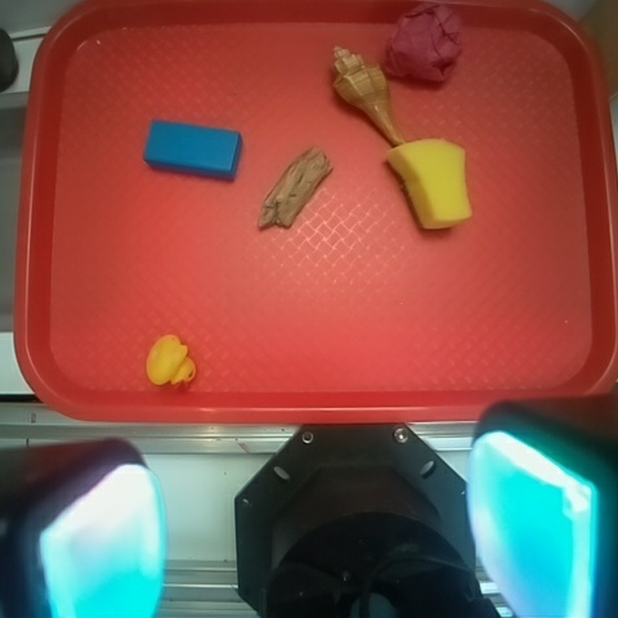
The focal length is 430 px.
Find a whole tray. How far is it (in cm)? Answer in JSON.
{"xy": [316, 399], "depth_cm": 27.6}
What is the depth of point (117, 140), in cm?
28.8
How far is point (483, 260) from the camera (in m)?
0.291
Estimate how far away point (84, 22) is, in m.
0.282
